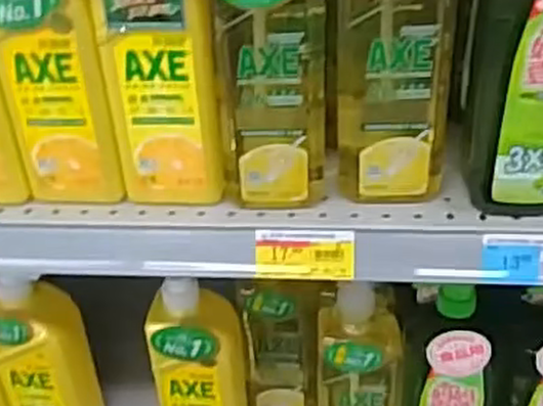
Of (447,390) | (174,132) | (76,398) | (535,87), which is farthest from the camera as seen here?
(76,398)

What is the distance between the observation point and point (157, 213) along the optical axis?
0.64m

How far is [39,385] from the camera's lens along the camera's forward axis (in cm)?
79.0

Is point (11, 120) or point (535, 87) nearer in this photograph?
point (535, 87)

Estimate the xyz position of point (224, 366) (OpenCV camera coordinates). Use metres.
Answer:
(-0.047, 0.164, 0.758)

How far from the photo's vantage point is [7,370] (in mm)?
788

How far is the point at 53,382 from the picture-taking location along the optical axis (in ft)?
2.60

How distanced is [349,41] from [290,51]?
0.157 ft

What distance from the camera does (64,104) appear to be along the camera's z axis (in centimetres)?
59.3

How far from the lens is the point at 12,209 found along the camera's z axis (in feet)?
2.14

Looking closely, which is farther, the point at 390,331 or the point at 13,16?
the point at 390,331

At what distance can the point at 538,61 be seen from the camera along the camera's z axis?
53.2 centimetres

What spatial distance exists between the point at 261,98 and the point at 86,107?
137mm

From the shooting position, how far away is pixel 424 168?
604mm

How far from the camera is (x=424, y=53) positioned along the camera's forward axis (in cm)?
55.6

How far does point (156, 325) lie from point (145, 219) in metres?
0.15

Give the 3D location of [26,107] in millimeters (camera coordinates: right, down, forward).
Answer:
(-192, -74, 597)

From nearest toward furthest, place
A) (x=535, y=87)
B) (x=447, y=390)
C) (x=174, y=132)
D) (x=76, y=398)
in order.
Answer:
(x=535, y=87) → (x=174, y=132) → (x=447, y=390) → (x=76, y=398)

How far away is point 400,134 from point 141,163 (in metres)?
0.20

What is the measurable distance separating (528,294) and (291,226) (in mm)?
275

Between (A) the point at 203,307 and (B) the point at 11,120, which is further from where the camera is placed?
(A) the point at 203,307

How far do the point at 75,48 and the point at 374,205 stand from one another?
10.42 inches

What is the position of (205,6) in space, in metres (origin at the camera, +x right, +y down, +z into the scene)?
(-0.047, -0.139, 0.547)
